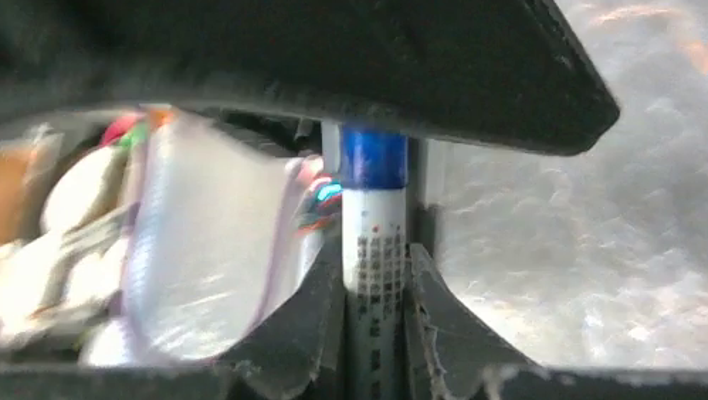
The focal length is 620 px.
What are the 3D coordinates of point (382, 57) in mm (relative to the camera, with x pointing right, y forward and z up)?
(4, 84, 20)

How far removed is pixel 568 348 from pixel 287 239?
0.247 meters

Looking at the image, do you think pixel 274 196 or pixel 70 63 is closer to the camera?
pixel 70 63

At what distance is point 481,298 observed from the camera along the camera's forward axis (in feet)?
0.986

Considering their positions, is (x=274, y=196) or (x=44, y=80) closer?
(x=44, y=80)

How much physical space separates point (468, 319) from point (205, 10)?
0.059 metres

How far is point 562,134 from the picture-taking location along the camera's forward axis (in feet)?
0.307

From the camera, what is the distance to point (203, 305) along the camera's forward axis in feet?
1.778

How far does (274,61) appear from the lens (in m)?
0.081

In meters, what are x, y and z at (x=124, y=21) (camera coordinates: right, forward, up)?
(-0.028, 0.076, 0.022)

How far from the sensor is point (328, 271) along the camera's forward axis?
0.391 ft

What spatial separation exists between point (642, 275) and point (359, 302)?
0.576ft

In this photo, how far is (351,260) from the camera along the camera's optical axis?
10.5 centimetres

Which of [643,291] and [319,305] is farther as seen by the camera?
[643,291]

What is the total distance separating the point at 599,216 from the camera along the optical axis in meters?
0.260

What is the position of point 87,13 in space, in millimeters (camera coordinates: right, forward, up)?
(-32, 74, 22)

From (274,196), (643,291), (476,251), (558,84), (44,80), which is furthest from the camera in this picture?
(274,196)

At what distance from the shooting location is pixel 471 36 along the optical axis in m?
0.087

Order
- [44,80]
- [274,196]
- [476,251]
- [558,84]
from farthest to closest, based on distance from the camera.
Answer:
[274,196], [476,251], [558,84], [44,80]

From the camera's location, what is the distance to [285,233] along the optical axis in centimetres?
45.9

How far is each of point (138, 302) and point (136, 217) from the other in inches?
4.67

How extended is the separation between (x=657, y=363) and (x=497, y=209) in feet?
0.355

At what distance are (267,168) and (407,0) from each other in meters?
0.436
